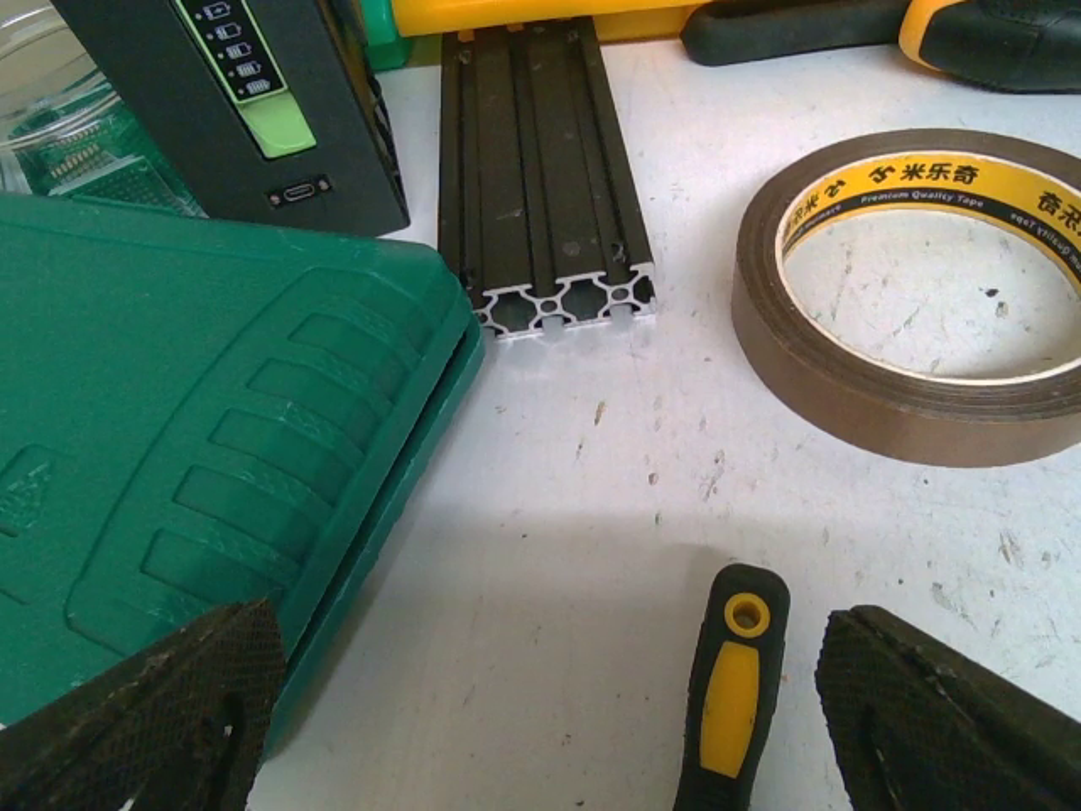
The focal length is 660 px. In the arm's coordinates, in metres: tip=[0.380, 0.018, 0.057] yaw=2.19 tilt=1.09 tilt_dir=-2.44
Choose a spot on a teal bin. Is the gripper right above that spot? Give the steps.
Teal bin: pixel (230, 396)
Going straight down, the gripper lands at: (594, 717)
Error right in the image: about -0.066 m
Error up in the image: about 0.052 m
Image right, in the arm's axes = (cos(yaw), sin(yaw)) = (cos(2.19), sin(2.19)) = (-0.580, 0.814)
Image up, in the arm's axes = (-sin(yaw), cos(yaw)) = (-0.814, -0.580)
Move = error right * image right + error up * image up = -0.066 * (-0.580, 0.814) + 0.052 * (-0.814, -0.580) = (-0.004, -0.084) m
Target = tip + move = (0.380, 0.018) + (-0.004, -0.084) = (0.376, -0.066) m
Length of the move = sqrt((-0.004)^2 + (-0.084)^2) = 0.084 m
Lined up (within 0.02 m)? 0.084 >= 0.02, so no
